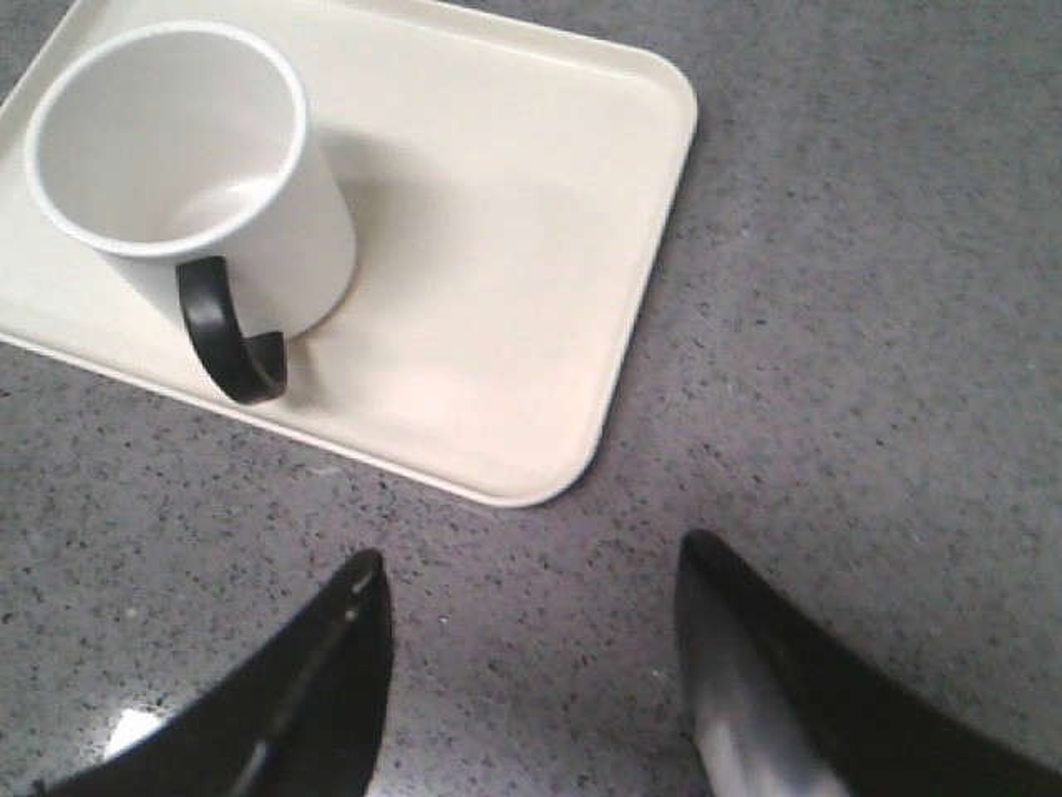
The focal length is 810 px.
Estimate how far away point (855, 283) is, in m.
0.341
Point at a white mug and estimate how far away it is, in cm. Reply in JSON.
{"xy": [175, 156], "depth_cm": 32.5}
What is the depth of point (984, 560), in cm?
29.7
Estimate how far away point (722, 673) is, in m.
0.092
